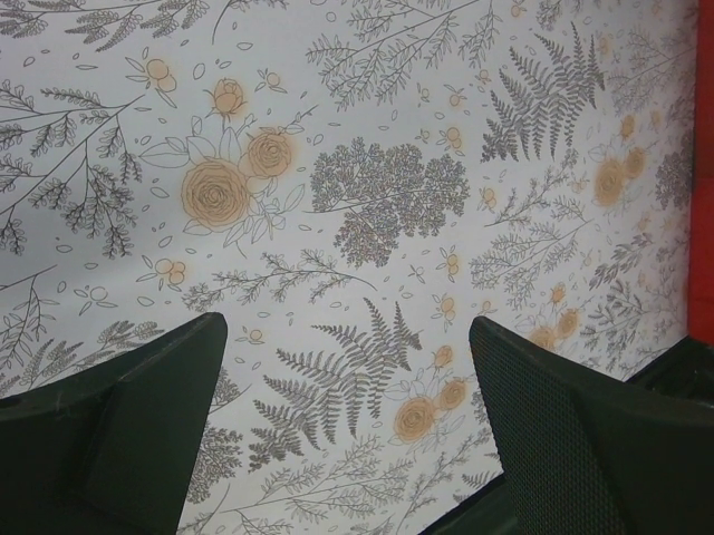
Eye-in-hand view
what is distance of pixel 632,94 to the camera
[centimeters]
40.7
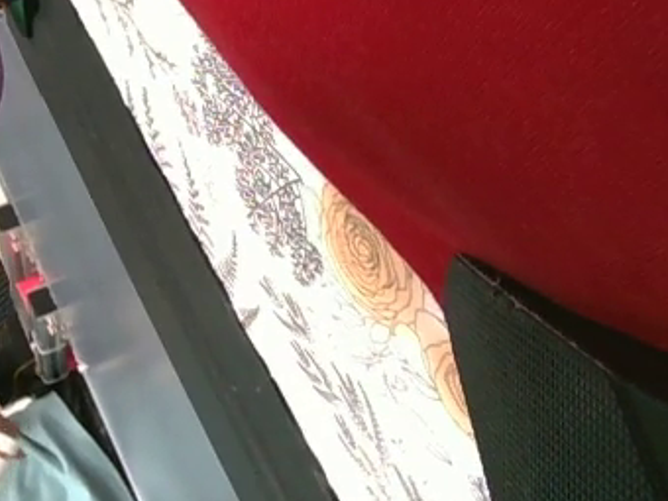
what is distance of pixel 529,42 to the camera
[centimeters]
10.0
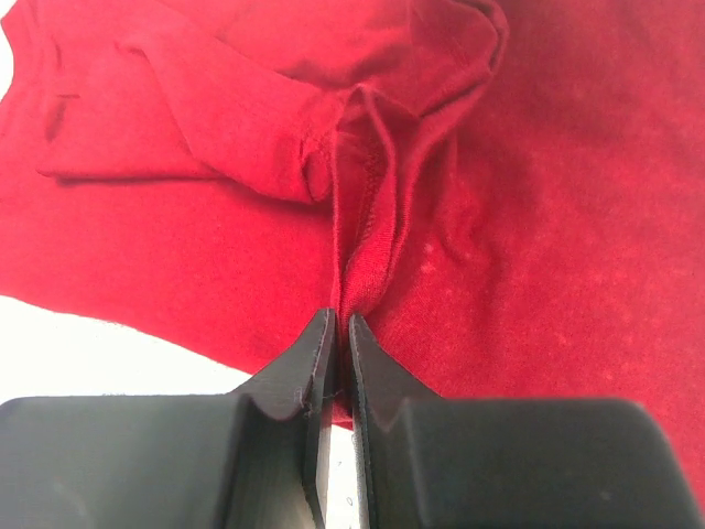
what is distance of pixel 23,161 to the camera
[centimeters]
25.4
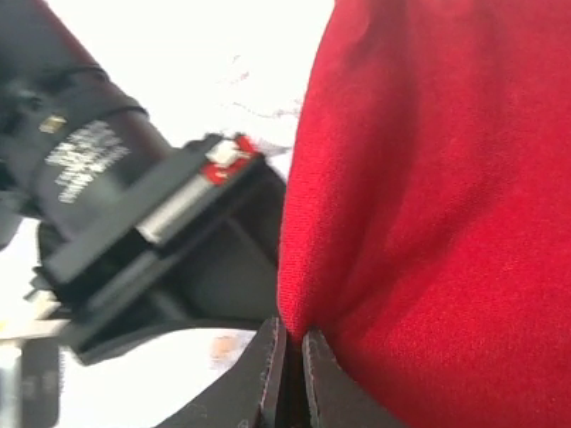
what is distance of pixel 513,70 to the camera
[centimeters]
16.7
